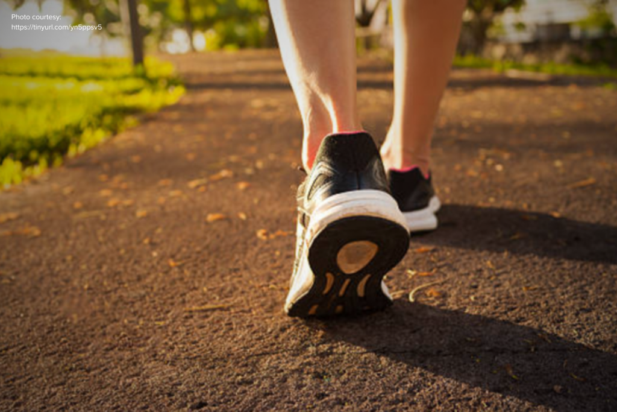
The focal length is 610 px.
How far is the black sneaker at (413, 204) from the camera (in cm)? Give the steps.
Edges: (406, 170), (427, 231)
True size parallel to the image plane ≈ 23.9 cm
Size in pixels = √((427 - 406)² + (231 - 170)²) = 65 px
Depth = focal length × true size / size in pixels = 610 × 23.9 / 65 = 224.3 cm
